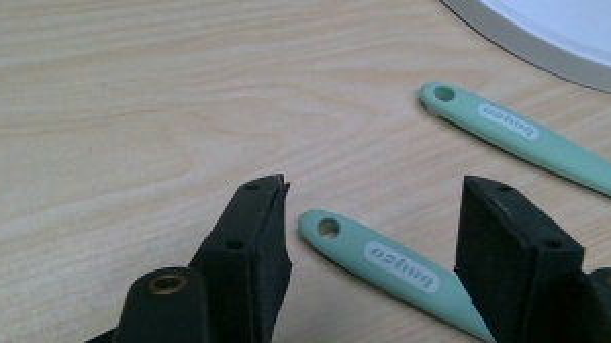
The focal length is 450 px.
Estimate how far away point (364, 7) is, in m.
0.196
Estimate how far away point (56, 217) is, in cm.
12.9
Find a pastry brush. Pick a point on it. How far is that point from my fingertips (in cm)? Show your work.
Where the fingertips would meet: at (384, 220), depth ≈ 11.2 cm
Pastry brush: at (393, 268), depth ≈ 13.2 cm
Forward = object depth − fingertip depth = 13.2 − 11.2 = 2.0 cm
Right of the fingertips ≈ 0.4 cm
Down from the fingertips ≈ 1.5 cm
Total distance = √(forward² + right² + down²) = √(2.0² + 0.4² + 1.5²) = 2.5 cm
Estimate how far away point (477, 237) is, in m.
0.099
